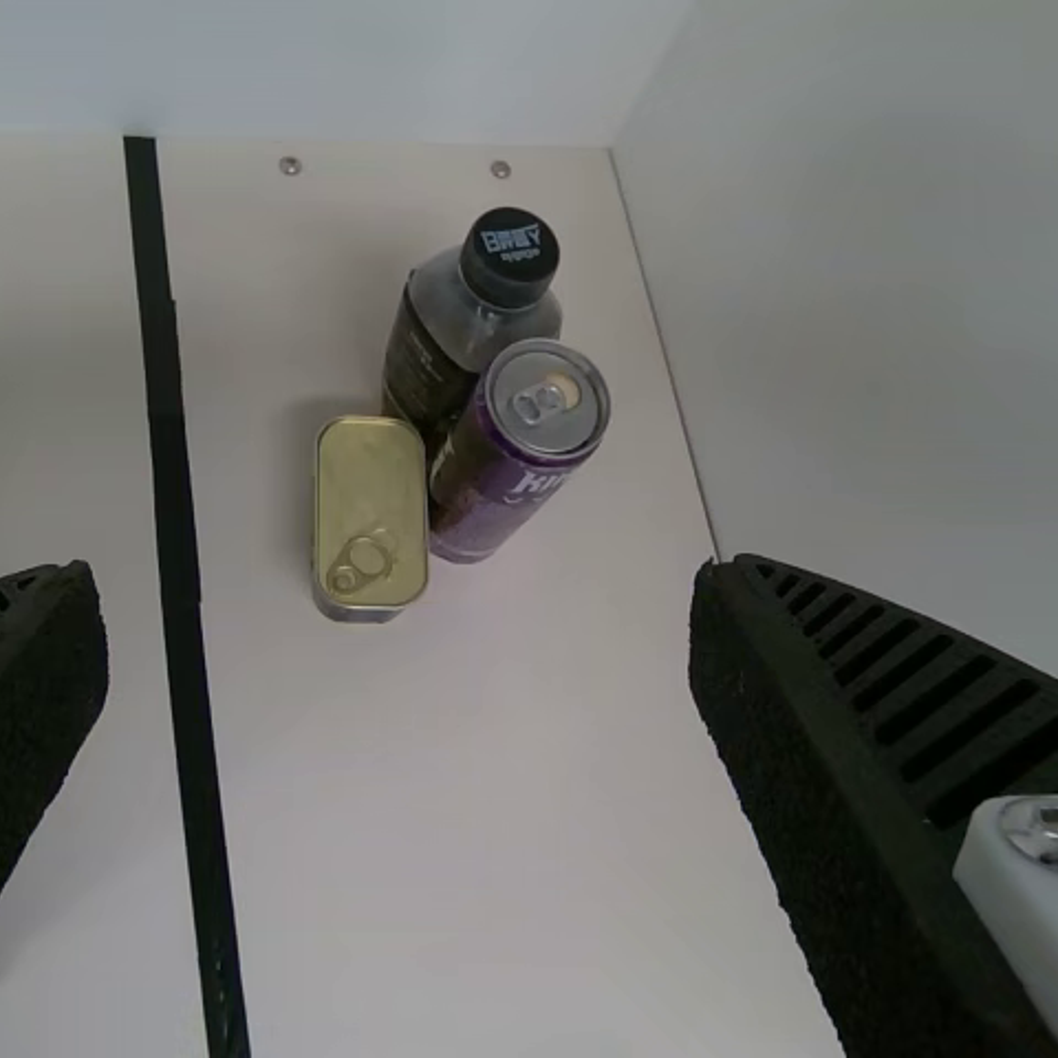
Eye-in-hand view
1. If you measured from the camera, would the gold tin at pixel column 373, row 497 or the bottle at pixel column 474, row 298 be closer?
bottle
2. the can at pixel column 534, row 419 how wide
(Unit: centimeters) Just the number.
5.1
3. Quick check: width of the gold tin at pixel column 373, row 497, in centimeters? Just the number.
5.6
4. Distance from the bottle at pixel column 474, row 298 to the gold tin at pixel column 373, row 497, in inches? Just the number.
4.5
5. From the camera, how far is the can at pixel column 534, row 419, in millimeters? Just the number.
353
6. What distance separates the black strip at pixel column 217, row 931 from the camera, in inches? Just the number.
15.7
